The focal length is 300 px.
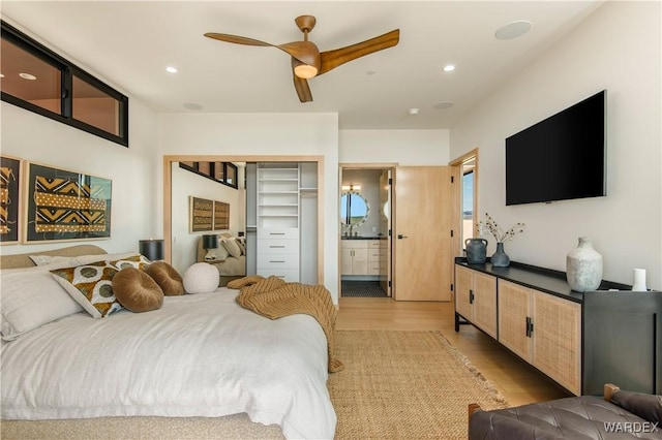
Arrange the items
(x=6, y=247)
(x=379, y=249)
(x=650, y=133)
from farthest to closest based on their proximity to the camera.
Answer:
(x=379, y=249) → (x=6, y=247) → (x=650, y=133)

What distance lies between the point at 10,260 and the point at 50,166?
83 centimetres

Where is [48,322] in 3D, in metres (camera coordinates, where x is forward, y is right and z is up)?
(1.71, -1.63, -0.59)

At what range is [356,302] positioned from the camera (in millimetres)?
4656

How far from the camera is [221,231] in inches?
229

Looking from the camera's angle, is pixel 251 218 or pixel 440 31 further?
pixel 251 218

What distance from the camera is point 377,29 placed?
2.28m

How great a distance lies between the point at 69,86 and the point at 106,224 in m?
1.34

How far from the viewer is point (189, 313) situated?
1.86 metres

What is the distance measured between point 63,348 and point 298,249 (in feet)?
10.7

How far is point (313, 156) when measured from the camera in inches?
163

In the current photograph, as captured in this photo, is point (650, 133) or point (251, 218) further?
point (251, 218)

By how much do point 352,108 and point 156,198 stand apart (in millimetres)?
2951

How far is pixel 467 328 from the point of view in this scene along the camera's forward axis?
349cm

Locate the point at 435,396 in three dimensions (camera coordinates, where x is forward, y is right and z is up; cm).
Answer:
(211, 75, -125)

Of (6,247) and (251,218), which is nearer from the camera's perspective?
(6,247)

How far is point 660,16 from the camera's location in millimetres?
1664

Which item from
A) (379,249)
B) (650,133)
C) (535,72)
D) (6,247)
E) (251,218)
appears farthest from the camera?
(379,249)

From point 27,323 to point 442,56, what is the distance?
3.50 metres

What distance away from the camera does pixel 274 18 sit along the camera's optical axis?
217 centimetres

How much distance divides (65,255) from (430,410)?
3061 millimetres

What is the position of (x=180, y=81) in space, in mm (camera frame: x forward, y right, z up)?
(3166, -1607, 1486)

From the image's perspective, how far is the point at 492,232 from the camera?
3.47 meters
